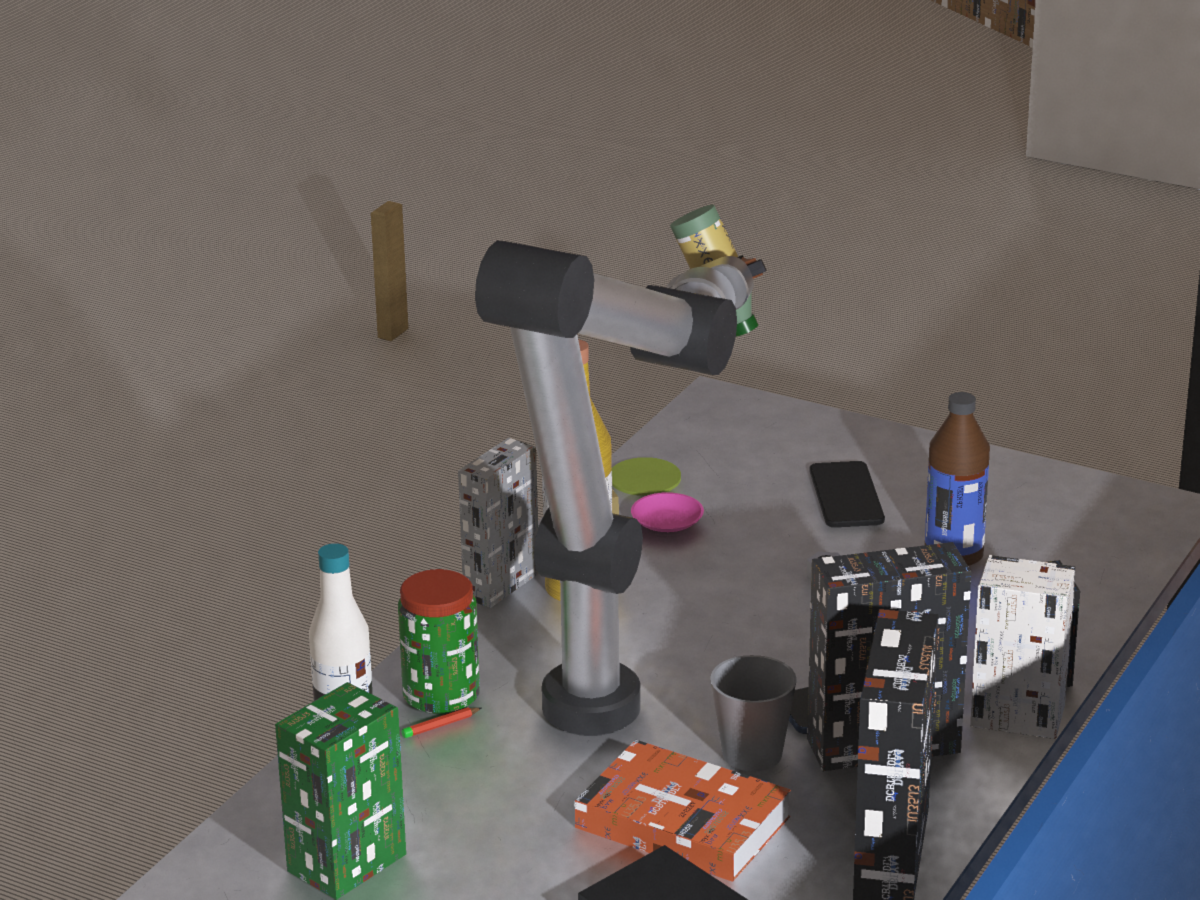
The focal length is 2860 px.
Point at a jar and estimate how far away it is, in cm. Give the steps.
Location: (438, 641)
Opposite edges: (435, 569), (441, 713)
Span in pixels = √((441 − 435)² + (713 − 569)²) = 144 px
Physical span ≈ 15.0 cm
Depth = focal length × physical span / span in pixels = 2860 × 15.0 / 144 = 297.9 cm
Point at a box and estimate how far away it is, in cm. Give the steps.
Location: (341, 789)
Opposite edges: (281, 795), (402, 786)
Span in pixels = √((402 − 281)² + (795 − 786)²) = 121 px
Physical span ≈ 11.5 cm
Depth = focal length × physical span / span in pixels = 2860 × 11.5 / 121 = 271.8 cm
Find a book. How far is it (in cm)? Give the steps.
Location: (683, 808)
Opposite edges: (595, 780), (770, 838)
Span in pixels = √((770 − 595)² + (838 − 780)²) = 184 px
Physical span ≈ 18.2 cm
Depth = focal length × physical span / span in pixels = 2860 × 18.2 / 184 = 282.9 cm
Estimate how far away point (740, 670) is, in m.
2.90
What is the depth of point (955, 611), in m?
2.82
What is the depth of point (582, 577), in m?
2.86
